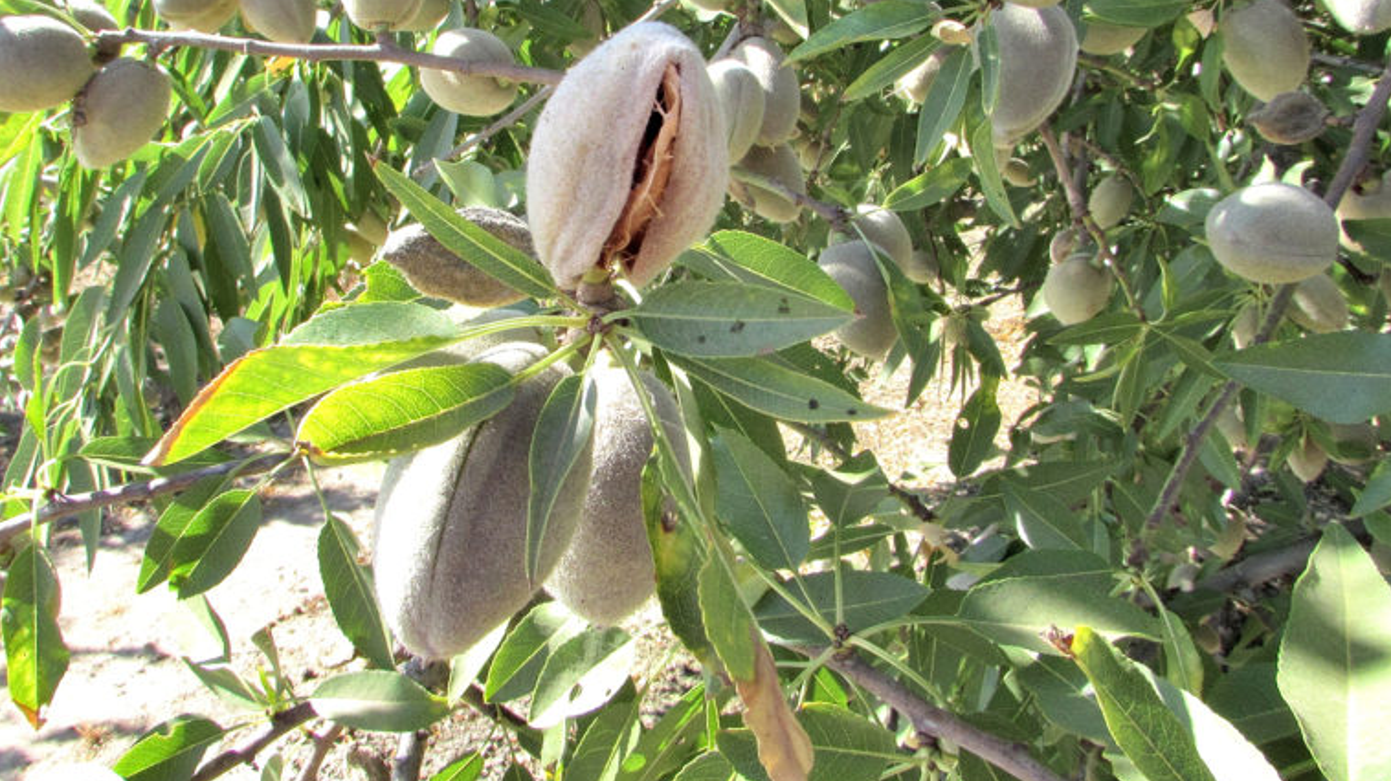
Input: Compute the depth of the narrow lance-shaped leaf at (1353, 668) in camera coordinates.
Output: 255 millimetres
Input: Work out whether the tree branch at (322, 55) or the green leaf at (301, 371) is the more distant one.
Output: the tree branch
Input: Distance of point (470, 391) from the lens?
Output: 239 millimetres
Input: I need to know which is nearer the camera, point (378, 693) or point (879, 314).
Output: point (378, 693)
Input: Say the depth of point (600, 297).
Output: 253 millimetres
Input: Say how far the narrow lance-shaped leaf at (1353, 668) is from point (879, 314).
Output: 208 millimetres
